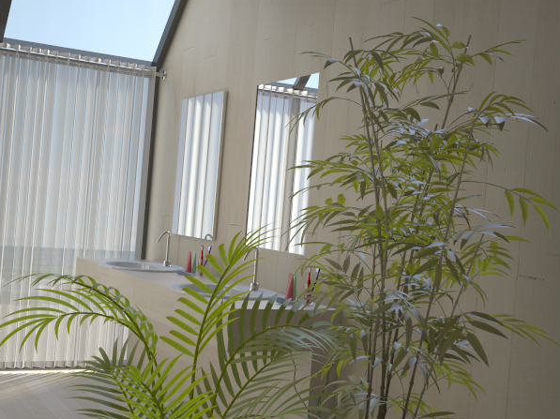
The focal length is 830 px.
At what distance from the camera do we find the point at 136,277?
4.37 m

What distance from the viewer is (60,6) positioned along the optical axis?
600 inches

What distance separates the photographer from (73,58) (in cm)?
546

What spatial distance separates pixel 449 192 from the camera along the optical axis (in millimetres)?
3009

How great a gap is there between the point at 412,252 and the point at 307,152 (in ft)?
5.33

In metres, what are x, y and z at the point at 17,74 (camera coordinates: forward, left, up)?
(5.32, 1.68, 0.86)

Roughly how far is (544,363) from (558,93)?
0.84 metres

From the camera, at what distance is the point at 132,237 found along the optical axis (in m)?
5.74

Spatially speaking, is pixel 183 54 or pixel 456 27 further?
pixel 183 54

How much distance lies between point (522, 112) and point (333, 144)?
116 centimetres

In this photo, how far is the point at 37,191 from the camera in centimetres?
539

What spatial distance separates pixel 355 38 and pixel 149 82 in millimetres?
2432

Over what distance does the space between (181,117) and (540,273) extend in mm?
3232

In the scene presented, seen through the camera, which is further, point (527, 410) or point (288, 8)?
point (288, 8)

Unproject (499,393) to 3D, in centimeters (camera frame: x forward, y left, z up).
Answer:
(272, -72, -60)

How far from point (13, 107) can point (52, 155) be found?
40 cm

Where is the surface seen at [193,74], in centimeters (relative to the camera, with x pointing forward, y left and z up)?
(530, 55, 86)

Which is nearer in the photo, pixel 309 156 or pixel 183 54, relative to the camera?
pixel 309 156

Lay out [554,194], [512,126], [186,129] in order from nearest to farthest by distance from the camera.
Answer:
[554,194] < [512,126] < [186,129]

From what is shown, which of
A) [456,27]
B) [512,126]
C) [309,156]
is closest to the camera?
[512,126]

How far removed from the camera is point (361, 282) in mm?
2294

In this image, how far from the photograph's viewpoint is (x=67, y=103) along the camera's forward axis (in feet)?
18.0

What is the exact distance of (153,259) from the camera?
5713mm
